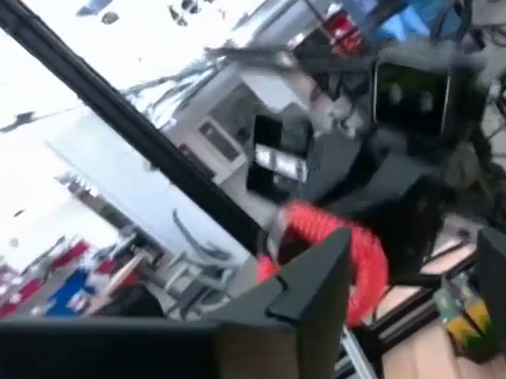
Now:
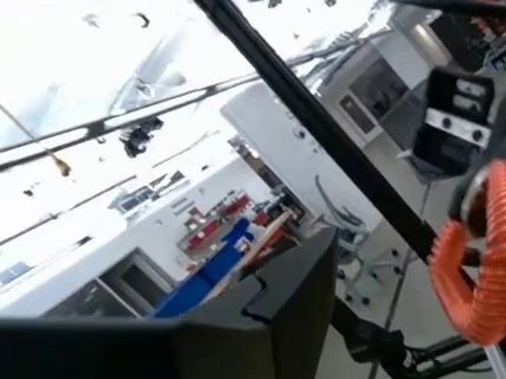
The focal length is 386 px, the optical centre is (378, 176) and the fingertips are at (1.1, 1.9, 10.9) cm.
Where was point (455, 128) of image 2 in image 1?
[281, 165]
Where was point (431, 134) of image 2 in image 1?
[261, 171]
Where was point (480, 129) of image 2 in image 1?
[301, 166]
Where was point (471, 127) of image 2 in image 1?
[294, 163]
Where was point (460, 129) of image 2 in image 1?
[285, 166]
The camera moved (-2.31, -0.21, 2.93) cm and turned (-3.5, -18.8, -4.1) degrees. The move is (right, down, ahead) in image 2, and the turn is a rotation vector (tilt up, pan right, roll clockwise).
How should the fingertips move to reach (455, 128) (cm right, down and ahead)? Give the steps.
In image 1: (281, 165)
Lens distortion: small
Without the rotation = (281, 165) rotated by (3.5, 18.8, 4.1) degrees = (411, 139)
Parallax in x = 411 - 455 = -44 px
Pixels from centre = 411 - 378 = 33 px
Depth = (focal length · move right - pixels from centre · move ahead) / parallax = (386 · (-2.31) - 33 · 2.93) / (-44) = (-891.66 - 96.69) / (-44) = -988.35 / (-44) = 22.5 cm
Right of the camera = (x - centre x) · depth / focal length = (455 - 378) · 22.5 / 386 = 4.5 cm
Down from the camera = (y - centre y) · depth / focal length = (128 - 176) · 22.5 / 386 = -2.8 cm
From the fingertips = (right, down, depth) - fingertips = (4.5, -2.8, 22.5) - (1.1, 1.9, 10.9) = (3.4, -4.7, 11.6) cm
If I closed now, would that point be between the fingertips? no
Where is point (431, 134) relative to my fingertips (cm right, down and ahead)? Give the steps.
In image 1: (261, 171)
Lens distortion: small
Without the rotation = (261, 171) rotated by (3.5, 18.8, 4.1) degrees = (392, 144)
Parallax in x = 392 - 431 = -39 px
Pixels from centre = 392 - 378 = 14 px
Depth = (focal length · move right - pixels from centre · move ahead) / parallax = (386 · (-2.31) - 14 · 2.93) / (-39) = (-891.66 - 41.02) / (-39) = -932.68 / (-39) = 23.9 cm
Right of the camera = (x - centre x) · depth / focal length = (431 - 378) · 23.9 / 386 = 3.3 cm
Down from the camera = (y - centre y) · depth / focal length = (134 - 176) · 23.9 / 386 = -2.6 cm
From the fingertips = (right, down, depth) - fingertips = (3.3, -2.6, 23.9) - (1.1, 1.9, 10.9) = (2.2, -4.5, 13.0) cm
If I closed now, would that point be between the fingertips? no
